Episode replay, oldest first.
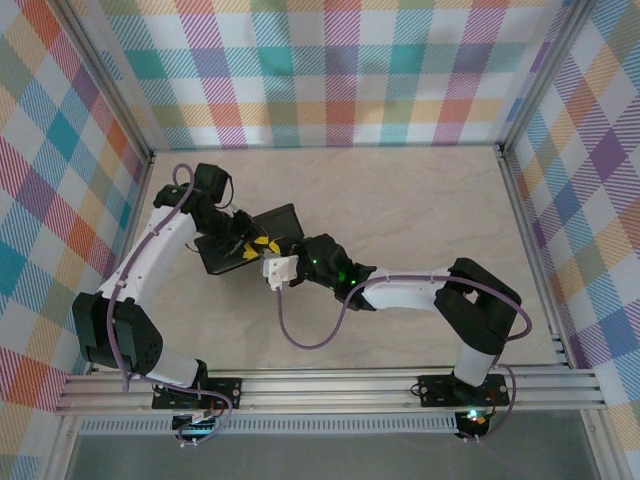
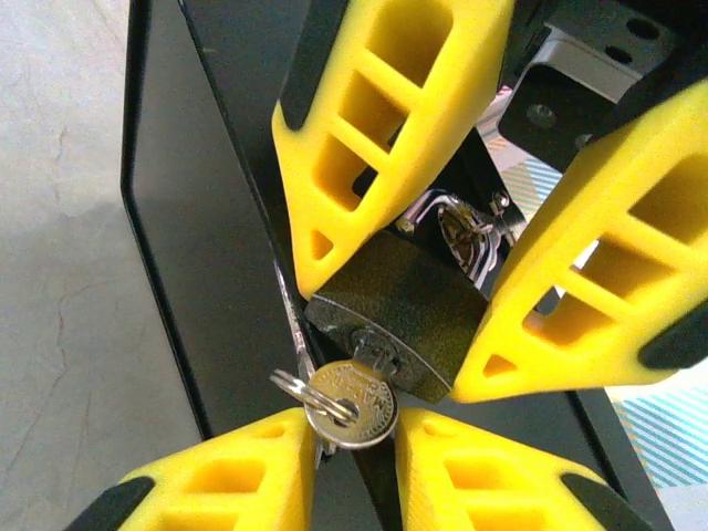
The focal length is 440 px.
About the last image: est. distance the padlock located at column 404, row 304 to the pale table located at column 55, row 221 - 0.217 m.
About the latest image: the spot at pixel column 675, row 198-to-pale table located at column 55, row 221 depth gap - 0.167 m.
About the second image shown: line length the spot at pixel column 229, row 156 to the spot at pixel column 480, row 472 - 0.087 m.
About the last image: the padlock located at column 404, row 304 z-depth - 0.083 m.
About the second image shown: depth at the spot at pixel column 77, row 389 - 0.202 m.
